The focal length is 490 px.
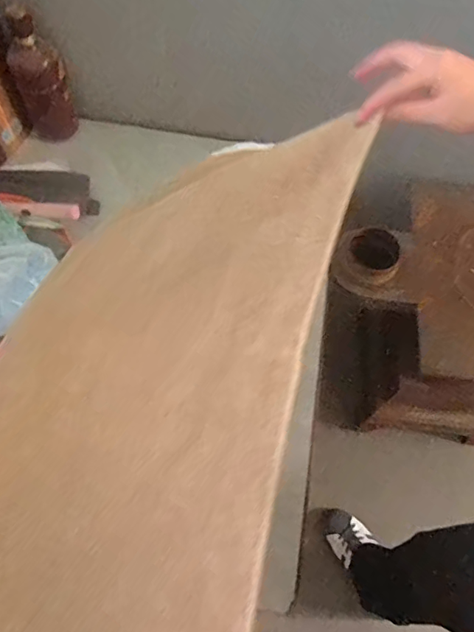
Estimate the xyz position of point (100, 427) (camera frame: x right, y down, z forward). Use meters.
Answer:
(-0.119, 0.098, 0.428)

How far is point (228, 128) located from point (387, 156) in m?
0.315

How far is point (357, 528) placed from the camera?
1.144 metres

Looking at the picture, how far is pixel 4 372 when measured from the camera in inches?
18.81

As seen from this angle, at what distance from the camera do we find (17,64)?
33.27 inches

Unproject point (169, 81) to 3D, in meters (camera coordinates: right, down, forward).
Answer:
(-0.124, -0.432, 0.915)

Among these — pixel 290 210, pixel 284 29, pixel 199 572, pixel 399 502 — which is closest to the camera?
pixel 199 572

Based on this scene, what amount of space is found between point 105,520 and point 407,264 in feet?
2.193

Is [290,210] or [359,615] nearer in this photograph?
[290,210]

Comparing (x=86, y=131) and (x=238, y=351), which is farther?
(x=86, y=131)

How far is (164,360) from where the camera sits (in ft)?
1.454

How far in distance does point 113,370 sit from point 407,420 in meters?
0.953

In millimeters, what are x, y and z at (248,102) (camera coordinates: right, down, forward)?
(21, -402, 935)

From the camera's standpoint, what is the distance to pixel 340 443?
1311 millimetres

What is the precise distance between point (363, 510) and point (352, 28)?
1071 mm

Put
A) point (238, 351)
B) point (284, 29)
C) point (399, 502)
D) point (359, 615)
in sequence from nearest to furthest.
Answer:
point (238, 351), point (284, 29), point (359, 615), point (399, 502)

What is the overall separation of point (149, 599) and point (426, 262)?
722mm

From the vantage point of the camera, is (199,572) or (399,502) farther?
(399,502)

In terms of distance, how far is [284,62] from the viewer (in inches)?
33.81

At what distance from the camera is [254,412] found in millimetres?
404

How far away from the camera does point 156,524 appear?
38.8 centimetres

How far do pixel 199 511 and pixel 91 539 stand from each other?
9.4 centimetres

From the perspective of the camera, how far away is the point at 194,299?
45.5 cm
